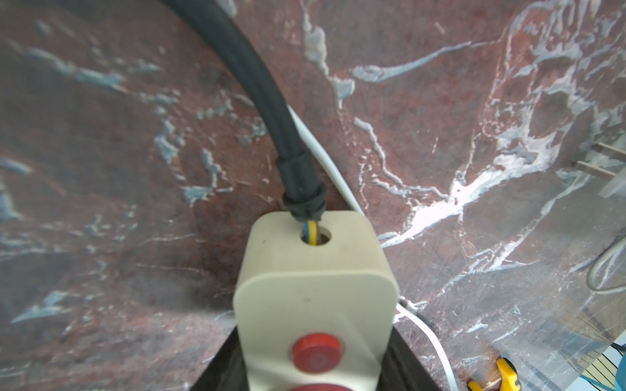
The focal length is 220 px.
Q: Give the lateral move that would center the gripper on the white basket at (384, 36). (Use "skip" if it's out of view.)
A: skip
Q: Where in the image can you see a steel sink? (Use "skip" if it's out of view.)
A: skip
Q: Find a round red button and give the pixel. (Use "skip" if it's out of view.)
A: (316, 352)
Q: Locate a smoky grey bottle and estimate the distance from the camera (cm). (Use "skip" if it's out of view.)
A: skip
